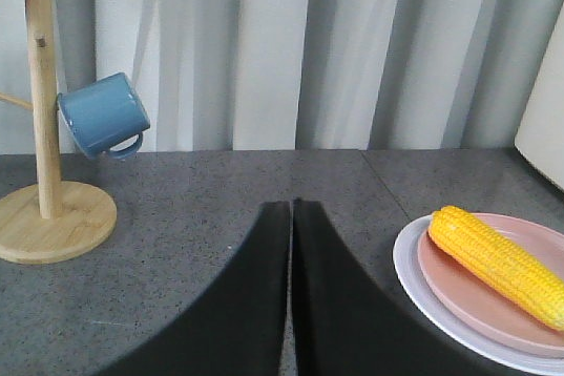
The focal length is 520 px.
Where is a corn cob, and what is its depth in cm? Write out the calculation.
Location: (483, 251)
Endpoints: (505, 297), (533, 256)
Span in the image = sqrt((533 - 505)^2 + (297 - 256)^2) = 50 px
Actual span: about 4.8 cm
Distance from the camera = focal length * actual span / span in the image = 520 * 4.8 / 50 = 49.9 cm
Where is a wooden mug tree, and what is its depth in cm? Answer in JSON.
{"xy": [56, 220], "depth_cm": 55.1}
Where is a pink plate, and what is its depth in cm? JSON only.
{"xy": [474, 301], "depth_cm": 50.7}
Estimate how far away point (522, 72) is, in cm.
84.8
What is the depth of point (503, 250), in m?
0.513
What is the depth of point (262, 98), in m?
0.727
